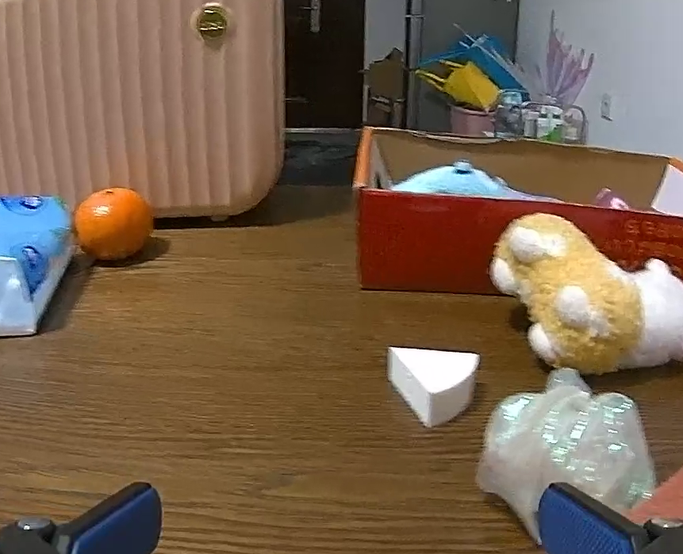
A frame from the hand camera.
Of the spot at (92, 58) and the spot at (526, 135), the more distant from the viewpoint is the spot at (526, 135).
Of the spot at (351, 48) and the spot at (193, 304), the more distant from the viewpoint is the spot at (351, 48).
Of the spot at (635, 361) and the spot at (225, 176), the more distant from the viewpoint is the spot at (225, 176).
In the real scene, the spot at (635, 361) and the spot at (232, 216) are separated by 14.4 inches, point to point.
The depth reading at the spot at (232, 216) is 21.0 inches.
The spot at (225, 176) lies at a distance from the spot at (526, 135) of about 66.5 inches.
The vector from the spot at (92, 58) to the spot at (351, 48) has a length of 172.1 inches.
